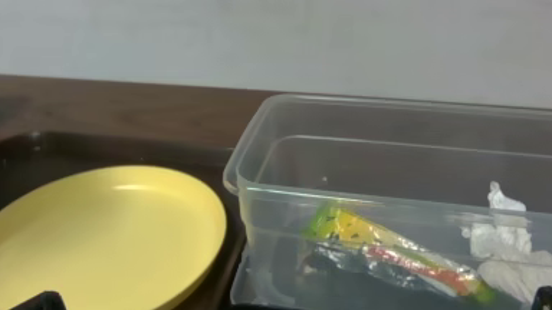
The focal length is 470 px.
Would you say the spot at pixel column 30, row 221 or the spot at pixel column 286, row 78 is farther from the camera? the spot at pixel column 286, row 78
Which one's further back, the spot at pixel column 102, row 274 or the spot at pixel column 76, row 71? the spot at pixel column 76, row 71
Need depth of the spot at pixel column 199, row 260 from the camera. 33.5 cm
Quick one: depth of the spot at pixel column 538, row 174? 34.0 cm
Range to the spot at pixel column 299, row 158? 36.6 cm
Length of the straight line joining the spot at pixel column 199, row 260 and the spot at pixel column 30, row 221? 15.1 cm
How far are the spot at pixel column 538, row 174 and the spot at pixel column 299, row 158 from each other? 17.9 cm
Measure the straight-line distance from the spot at pixel column 102, row 274 to the spot at pixel column 286, row 78. 36.7 cm
